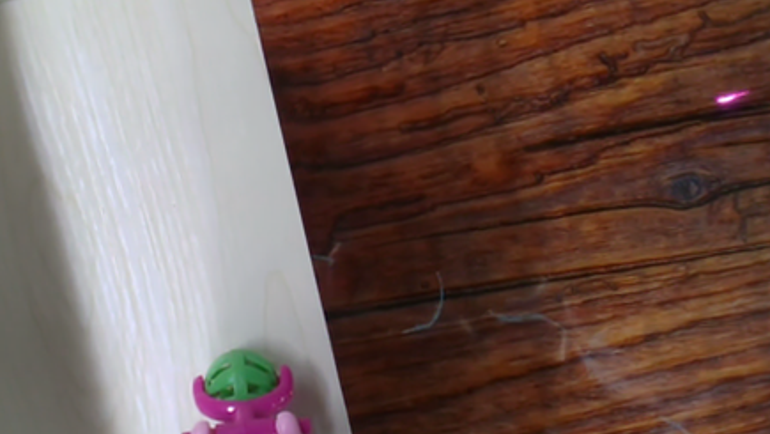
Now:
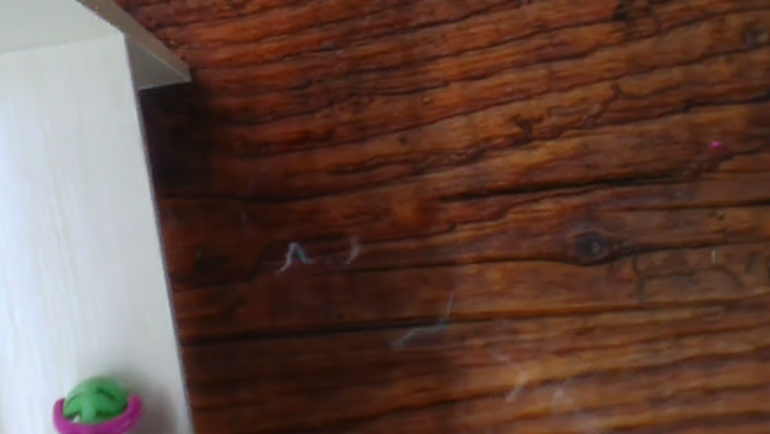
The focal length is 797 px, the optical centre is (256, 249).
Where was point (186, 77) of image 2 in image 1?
hidden
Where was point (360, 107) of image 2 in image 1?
[431, 56]
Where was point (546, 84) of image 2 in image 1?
[628, 16]
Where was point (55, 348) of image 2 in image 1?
[182, 321]
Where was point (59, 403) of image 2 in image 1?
[198, 380]
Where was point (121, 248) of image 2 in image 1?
[251, 199]
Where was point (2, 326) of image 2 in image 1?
[119, 301]
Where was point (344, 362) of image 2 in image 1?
[432, 334]
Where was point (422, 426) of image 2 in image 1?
[520, 396]
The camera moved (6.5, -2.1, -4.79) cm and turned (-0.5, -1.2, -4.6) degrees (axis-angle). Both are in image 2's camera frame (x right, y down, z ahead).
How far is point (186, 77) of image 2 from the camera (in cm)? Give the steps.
In image 1: hidden, so can't triangulate
Estimated depth ≈ 58.0 cm
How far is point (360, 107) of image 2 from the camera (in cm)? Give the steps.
In image 1: (431, 56)
Lens distortion: small
Without the rotation = (431, 56) rotated by (0.5, 1.2, 4.6) degrees = (464, 63)
Disparity in x = 464 - 360 = 104 px
Pixels from centre = 464 - 256 = 208 px
Depth = (focal length · move right - pixels from centre · move ahead) / disparity = (797 · 6.5 - 208 · (-4.79)) / 104 = (5180.5 - (-996.32)) / 104 = 6176.82 / 104 = 59.4 cm
